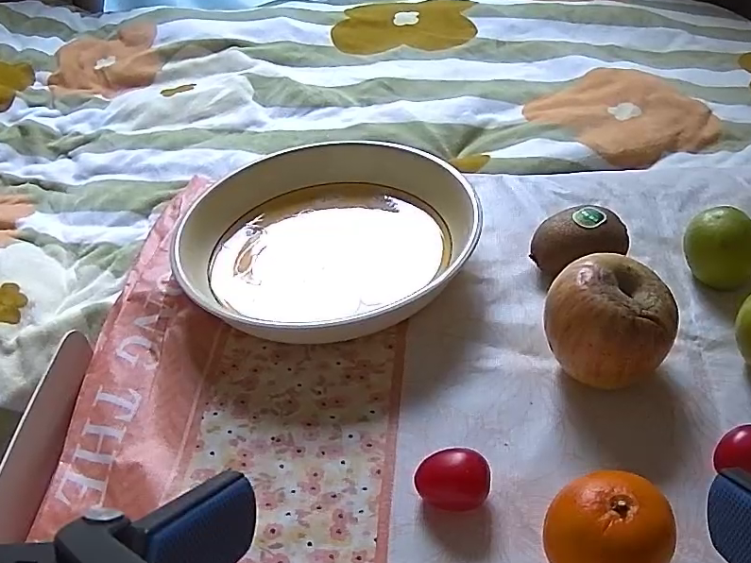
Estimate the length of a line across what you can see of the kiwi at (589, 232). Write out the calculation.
Physical span ≈ 6.2 cm
Edge pixels: (530, 253), (622, 221)
Apparent span = √((622 - 530)² + (253 - 221)²) = 97 px
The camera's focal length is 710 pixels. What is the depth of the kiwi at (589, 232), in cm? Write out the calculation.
Depth = focal length × physical span / apparent span = 710 × 6.2 / 97 = 45.4 cm
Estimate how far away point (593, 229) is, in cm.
43.0
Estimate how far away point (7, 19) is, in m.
1.18
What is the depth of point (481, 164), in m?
0.85
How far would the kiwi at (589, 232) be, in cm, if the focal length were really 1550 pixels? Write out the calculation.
Depth = focal length × physical span / apparent span = 1550 × 6.2 / 97 = 99.1 cm
